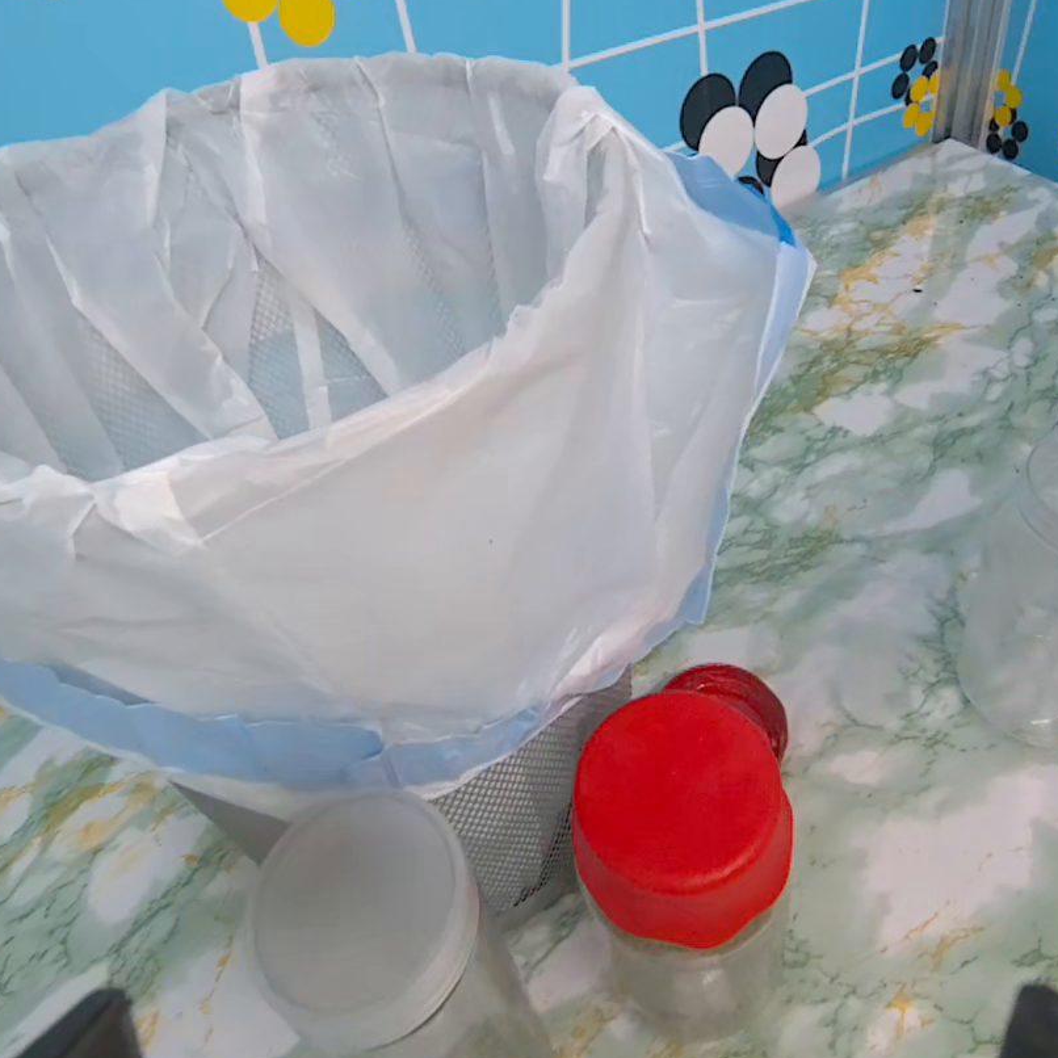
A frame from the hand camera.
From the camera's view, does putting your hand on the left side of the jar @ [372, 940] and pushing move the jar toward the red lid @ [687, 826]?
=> Yes
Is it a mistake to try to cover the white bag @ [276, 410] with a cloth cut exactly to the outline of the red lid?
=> Yes
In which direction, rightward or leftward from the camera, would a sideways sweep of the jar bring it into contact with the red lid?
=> Rightward
